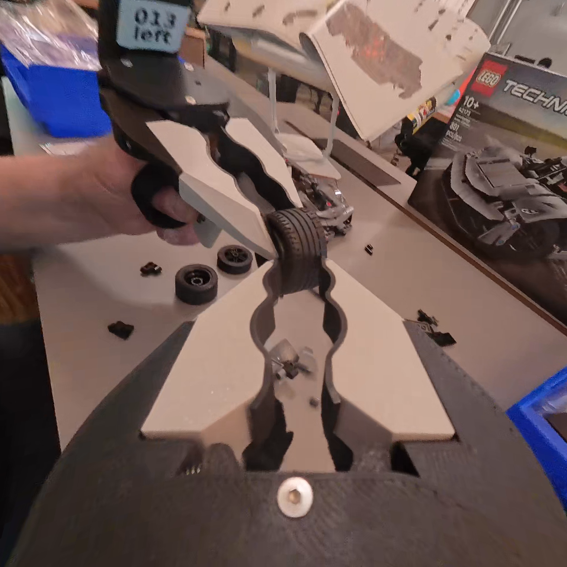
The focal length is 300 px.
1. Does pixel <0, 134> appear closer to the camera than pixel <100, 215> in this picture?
No.
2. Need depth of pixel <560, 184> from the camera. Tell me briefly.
Close to 405 millimetres.
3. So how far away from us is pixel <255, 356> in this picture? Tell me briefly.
It's 81 millimetres away.
